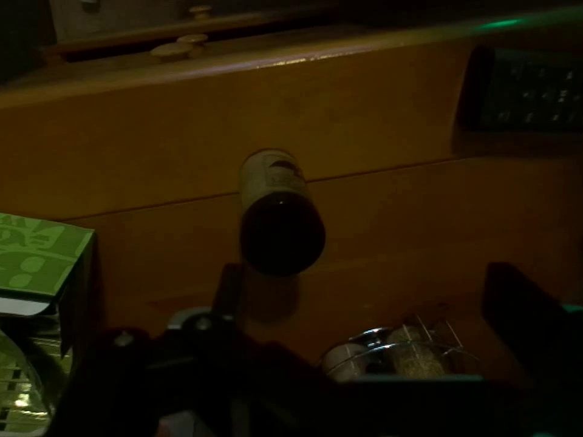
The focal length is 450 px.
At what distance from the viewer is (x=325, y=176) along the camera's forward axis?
1.041ft

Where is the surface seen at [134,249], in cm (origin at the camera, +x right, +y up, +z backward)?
(-11.7, -2.3, -33.0)

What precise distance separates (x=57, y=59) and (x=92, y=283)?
0.638 meters

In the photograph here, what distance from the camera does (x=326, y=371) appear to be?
364 mm

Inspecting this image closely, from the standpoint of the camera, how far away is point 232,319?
0.122 metres

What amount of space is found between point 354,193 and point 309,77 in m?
0.090

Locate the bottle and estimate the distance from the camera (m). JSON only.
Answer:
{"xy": [279, 213], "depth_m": 0.232}

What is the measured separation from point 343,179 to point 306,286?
95 mm

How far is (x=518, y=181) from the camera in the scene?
0.334 m

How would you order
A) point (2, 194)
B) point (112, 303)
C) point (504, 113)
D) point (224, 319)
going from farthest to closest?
point (112, 303)
point (2, 194)
point (504, 113)
point (224, 319)

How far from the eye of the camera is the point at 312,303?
1.203 feet

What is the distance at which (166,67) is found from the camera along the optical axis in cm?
28.4

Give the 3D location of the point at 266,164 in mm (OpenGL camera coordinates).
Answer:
(-16, 33, -277)

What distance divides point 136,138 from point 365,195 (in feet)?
0.539

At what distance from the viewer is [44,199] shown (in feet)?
1.004

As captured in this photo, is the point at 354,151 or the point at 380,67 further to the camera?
the point at 354,151

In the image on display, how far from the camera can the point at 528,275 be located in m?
0.377

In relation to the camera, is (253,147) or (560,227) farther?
(560,227)
